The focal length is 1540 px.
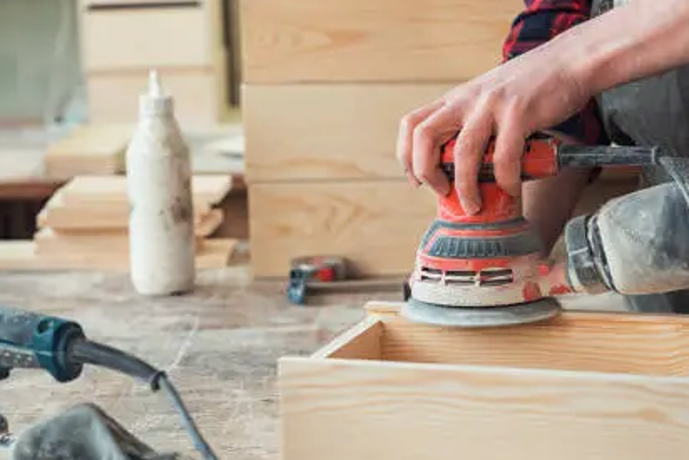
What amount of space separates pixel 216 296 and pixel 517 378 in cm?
107

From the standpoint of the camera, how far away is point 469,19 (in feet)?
7.73

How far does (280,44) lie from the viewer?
234cm

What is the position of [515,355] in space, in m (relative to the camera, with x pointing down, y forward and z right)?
(0.13, 1.55, 0.17)

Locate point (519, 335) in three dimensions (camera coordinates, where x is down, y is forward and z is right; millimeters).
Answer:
(106, 1546, 176)

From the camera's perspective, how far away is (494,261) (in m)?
1.47

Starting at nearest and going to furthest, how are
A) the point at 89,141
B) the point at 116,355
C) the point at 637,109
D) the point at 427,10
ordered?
1. the point at 116,355
2. the point at 637,109
3. the point at 427,10
4. the point at 89,141

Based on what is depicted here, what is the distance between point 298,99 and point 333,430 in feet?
3.44

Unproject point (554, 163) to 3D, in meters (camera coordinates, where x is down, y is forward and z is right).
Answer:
(-0.06, 1.47, 0.20)

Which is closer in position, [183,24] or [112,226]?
[112,226]

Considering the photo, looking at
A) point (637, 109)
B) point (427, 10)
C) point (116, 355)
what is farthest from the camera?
point (427, 10)

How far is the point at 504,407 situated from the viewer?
1.32m

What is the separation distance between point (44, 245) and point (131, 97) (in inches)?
61.1

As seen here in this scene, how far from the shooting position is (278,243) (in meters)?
2.42

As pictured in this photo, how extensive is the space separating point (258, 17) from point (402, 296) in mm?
478

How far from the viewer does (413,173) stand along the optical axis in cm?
152

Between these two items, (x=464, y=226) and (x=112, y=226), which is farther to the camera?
(x=112, y=226)

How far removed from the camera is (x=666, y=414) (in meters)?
1.28

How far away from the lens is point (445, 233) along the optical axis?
1.49m

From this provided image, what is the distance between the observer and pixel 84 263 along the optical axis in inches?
99.9

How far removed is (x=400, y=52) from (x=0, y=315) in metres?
1.08

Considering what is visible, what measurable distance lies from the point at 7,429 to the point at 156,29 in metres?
2.65

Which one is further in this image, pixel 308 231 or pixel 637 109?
pixel 308 231
